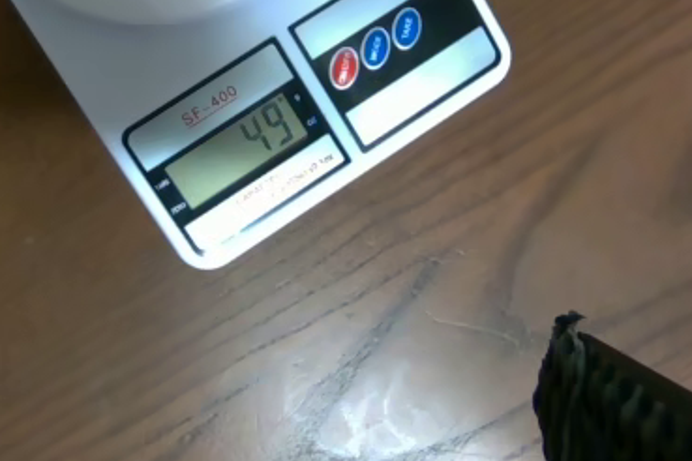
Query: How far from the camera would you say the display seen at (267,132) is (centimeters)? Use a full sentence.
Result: The range from the camera to the display seen at (267,132) is 22.7 cm.
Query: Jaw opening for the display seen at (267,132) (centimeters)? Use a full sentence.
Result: The display seen at (267,132) measures 1.8 cm across.
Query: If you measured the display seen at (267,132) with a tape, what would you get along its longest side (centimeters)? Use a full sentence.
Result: The overall length of the display seen at (267,132) works out to 5.2 cm.
